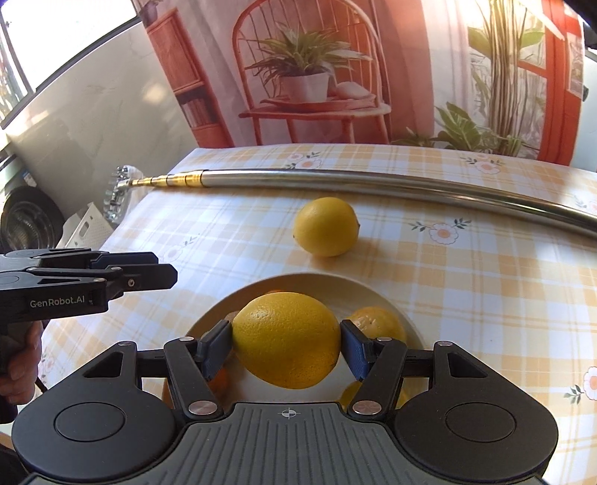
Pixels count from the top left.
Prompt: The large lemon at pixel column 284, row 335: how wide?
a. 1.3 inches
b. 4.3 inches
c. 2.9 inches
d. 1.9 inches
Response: d

